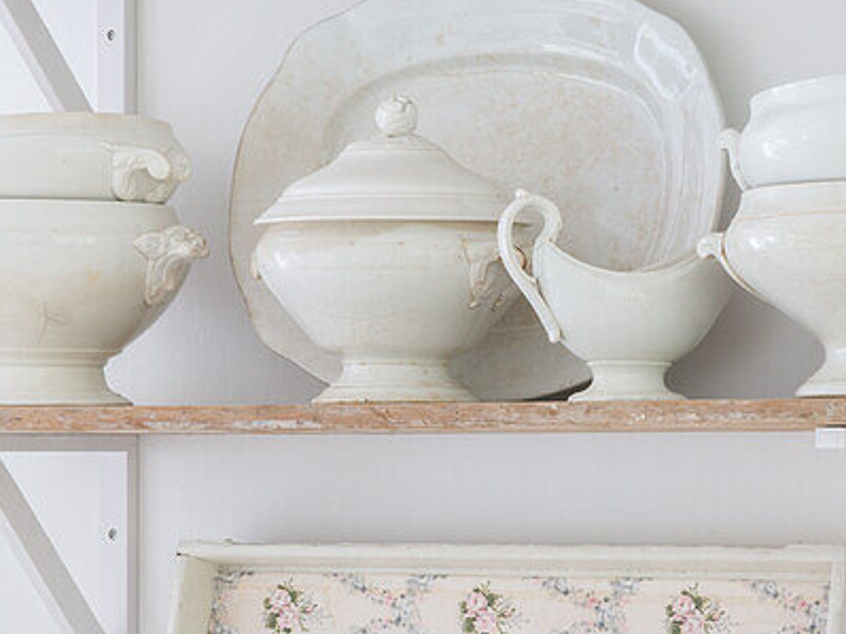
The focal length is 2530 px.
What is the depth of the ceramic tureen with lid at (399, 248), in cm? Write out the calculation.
Edge pixels: (392, 95), (390, 402)
Actual size ≈ 20.9 cm
Size in the image = √((392 - 390)² + (402 - 95)²) = 307 px
Depth = focal length · actual size / size in the image = 2530 · 20.9 / 307 = 172.2 cm
